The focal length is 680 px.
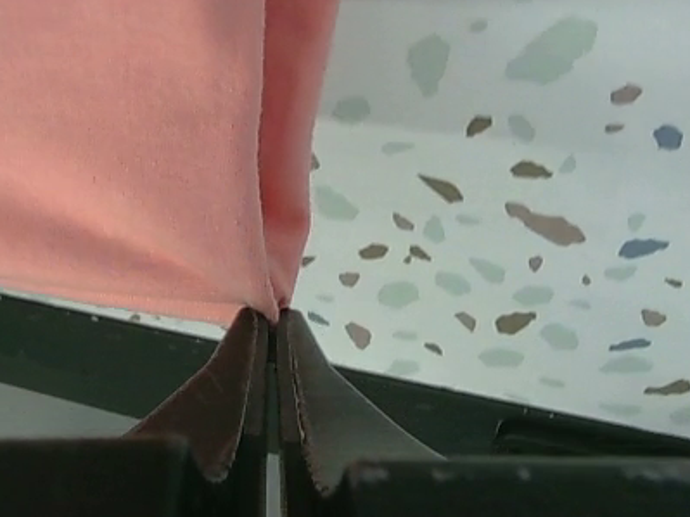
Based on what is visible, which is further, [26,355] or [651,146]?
[26,355]

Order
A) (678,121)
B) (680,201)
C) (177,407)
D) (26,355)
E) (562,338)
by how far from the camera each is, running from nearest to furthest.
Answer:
1. (177,407)
2. (678,121)
3. (680,201)
4. (562,338)
5. (26,355)

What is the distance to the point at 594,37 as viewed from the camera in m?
0.195

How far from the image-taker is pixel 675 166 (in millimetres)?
222

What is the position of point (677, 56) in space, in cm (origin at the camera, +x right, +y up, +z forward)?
(9.1, 5.6, 19.4)

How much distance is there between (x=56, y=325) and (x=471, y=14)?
312 millimetres

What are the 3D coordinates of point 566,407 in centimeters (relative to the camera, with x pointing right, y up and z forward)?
(10.4, -7.1, 33.7)

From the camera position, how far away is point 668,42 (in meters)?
0.192

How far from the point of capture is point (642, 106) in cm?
20.8

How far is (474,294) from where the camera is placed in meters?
0.290

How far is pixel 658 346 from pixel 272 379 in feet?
0.763

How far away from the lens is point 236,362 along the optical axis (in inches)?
4.14

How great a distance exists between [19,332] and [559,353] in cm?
31.8

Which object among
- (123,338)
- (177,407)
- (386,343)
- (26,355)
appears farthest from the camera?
(26,355)

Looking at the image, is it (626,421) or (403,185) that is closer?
(403,185)

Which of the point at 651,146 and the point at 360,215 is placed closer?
the point at 651,146

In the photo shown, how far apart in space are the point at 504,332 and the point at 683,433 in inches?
4.02

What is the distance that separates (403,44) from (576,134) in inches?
2.44

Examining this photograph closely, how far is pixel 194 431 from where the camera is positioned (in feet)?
0.258

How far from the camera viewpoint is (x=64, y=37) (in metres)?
0.163

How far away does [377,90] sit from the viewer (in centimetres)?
22.5

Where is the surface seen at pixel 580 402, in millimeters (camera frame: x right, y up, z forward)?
(109, -67, 330)

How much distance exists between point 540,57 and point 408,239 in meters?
0.093
